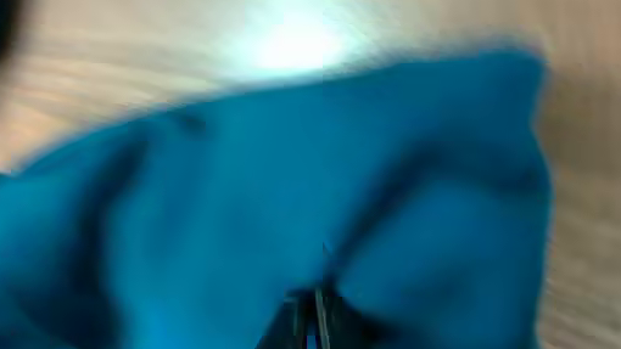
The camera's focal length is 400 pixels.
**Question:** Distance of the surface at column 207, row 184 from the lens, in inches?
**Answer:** ~7.2 in

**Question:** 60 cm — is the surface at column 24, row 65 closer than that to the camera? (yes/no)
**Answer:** Yes

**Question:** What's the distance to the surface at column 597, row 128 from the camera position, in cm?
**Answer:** ~11.1 cm

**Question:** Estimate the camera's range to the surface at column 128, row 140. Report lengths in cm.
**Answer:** ~20.3 cm

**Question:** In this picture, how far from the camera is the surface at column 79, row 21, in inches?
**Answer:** ~10.7 in

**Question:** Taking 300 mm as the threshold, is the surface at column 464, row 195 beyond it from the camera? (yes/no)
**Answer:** No

